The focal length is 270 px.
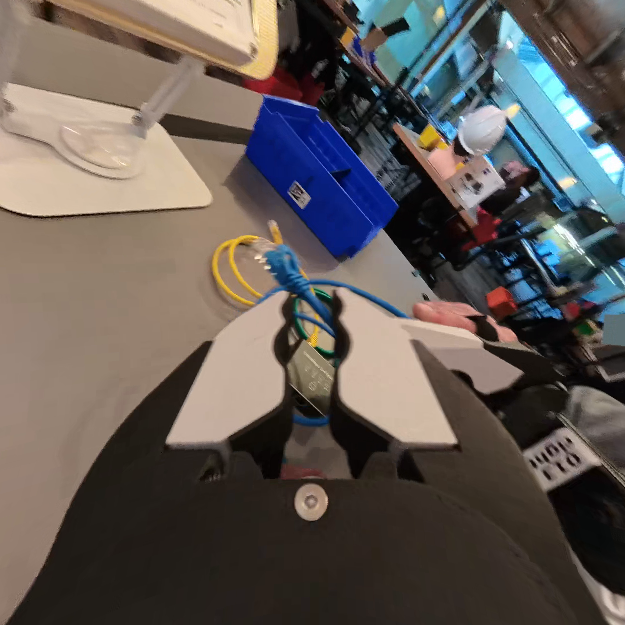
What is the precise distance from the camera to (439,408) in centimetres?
7.0

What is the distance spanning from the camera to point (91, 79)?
0.365 m

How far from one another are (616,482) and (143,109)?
1.800 feet

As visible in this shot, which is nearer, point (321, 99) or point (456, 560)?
point (456, 560)

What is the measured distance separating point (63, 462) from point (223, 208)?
1.122 feet

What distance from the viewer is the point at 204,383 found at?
0.077m

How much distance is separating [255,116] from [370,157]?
13.375 feet

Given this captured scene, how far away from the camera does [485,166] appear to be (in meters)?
1.683

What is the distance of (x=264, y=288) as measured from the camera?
375mm

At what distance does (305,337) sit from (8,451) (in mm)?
271

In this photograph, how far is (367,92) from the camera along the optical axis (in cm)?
368.6

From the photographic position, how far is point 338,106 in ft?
11.883

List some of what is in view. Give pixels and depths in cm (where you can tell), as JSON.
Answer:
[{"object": "blue ethernet cord", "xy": [292, 276]}, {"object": "yellow cord", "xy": [231, 268]}, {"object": "green cord", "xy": [301, 327]}, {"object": "blue plastic bin", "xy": [322, 180], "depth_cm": 46.3}]

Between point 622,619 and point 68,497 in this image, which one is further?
point 622,619

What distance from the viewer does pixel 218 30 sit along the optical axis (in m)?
0.241

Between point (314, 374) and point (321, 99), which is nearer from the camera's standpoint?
point (314, 374)

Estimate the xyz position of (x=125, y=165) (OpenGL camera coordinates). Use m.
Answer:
(-0.220, 0.173, -0.320)

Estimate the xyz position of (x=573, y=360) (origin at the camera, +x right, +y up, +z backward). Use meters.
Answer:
(1.966, -0.365, -2.031)
